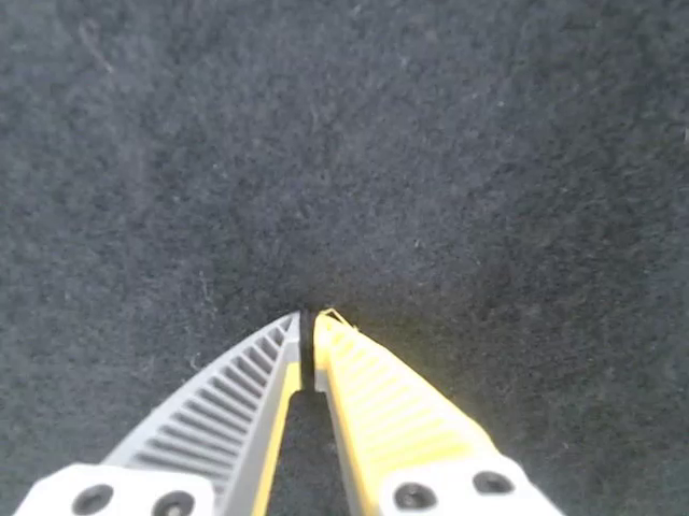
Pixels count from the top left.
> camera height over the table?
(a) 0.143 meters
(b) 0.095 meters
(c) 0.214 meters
(b) 0.095 meters
